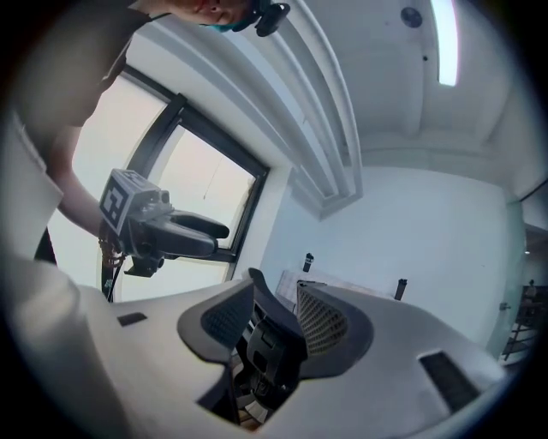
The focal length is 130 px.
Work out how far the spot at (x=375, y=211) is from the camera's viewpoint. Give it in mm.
1437 millimetres
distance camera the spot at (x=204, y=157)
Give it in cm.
84.6 centimetres
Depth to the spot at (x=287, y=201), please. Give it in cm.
109.0 centimetres
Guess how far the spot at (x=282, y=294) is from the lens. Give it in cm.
121.3 centimetres
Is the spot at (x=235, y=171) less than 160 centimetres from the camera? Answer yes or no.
yes
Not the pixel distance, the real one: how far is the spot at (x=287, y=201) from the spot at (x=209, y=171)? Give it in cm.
67.4 centimetres
